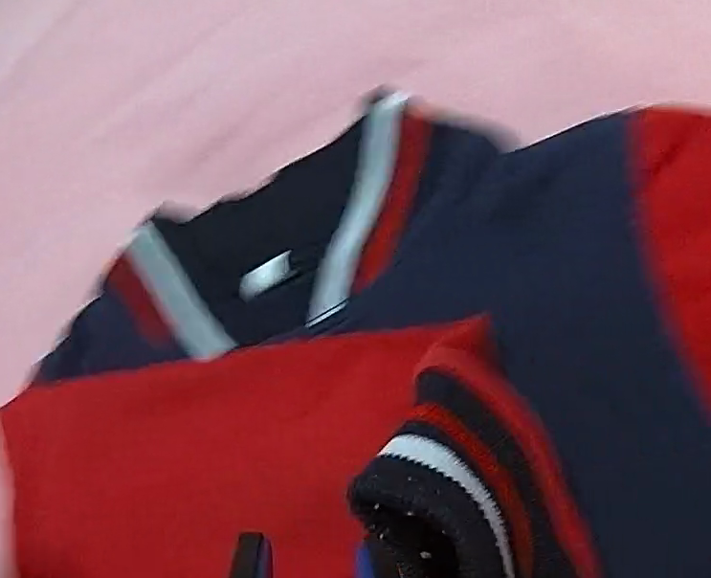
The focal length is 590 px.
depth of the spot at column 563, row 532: 14.0 centimetres
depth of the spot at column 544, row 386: 16.8 centimetres
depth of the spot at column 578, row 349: 17.0 centimetres
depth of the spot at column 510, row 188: 20.8 centimetres
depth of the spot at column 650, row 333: 16.3 centimetres
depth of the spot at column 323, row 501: 18.2 centimetres
